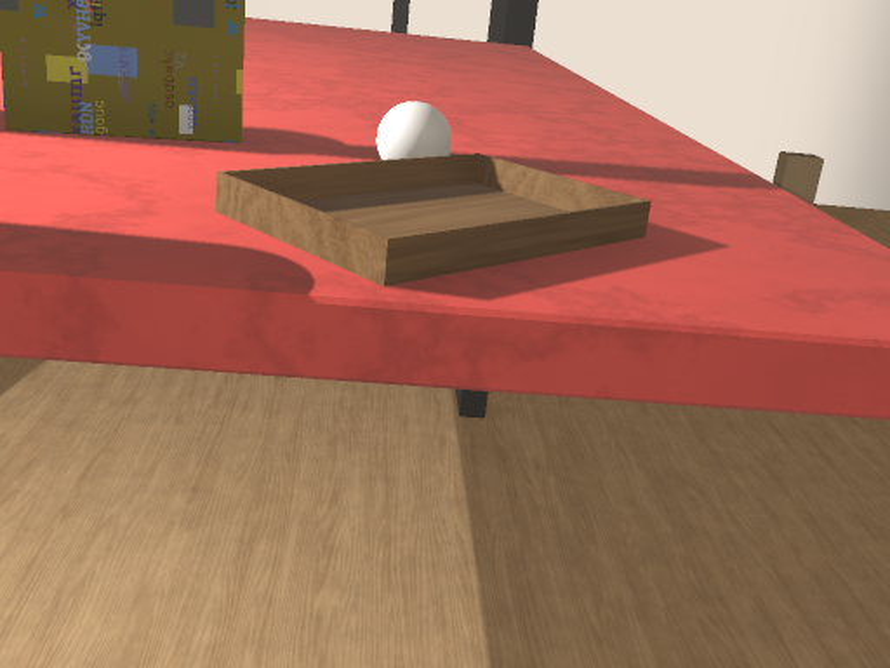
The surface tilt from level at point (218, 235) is 0 degrees.
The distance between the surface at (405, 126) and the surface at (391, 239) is 173 millimeters.
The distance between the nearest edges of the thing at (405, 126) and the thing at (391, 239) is 6 millimeters.
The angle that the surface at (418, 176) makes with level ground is 90 degrees.
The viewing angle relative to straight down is 69 degrees.
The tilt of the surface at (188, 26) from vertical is 0 degrees.
